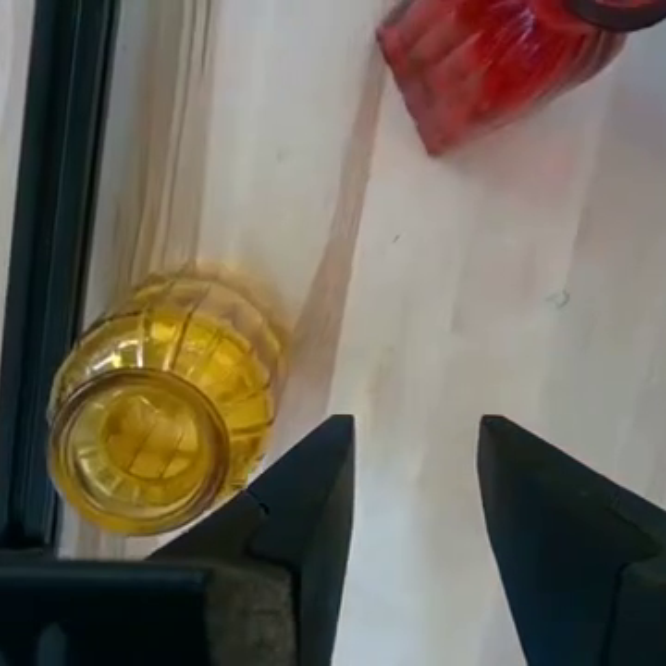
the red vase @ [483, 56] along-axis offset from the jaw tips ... 8.0 centimetres
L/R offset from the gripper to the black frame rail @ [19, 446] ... Left by 13.8 centimetres
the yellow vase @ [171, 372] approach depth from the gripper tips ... 1.8 centimetres
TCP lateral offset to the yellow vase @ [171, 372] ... Left by 5.2 centimetres
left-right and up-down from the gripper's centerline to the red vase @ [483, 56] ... Right by 2.0 centimetres and up by 7.2 centimetres
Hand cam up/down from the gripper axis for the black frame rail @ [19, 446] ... Down
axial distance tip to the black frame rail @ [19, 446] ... 9.3 centimetres
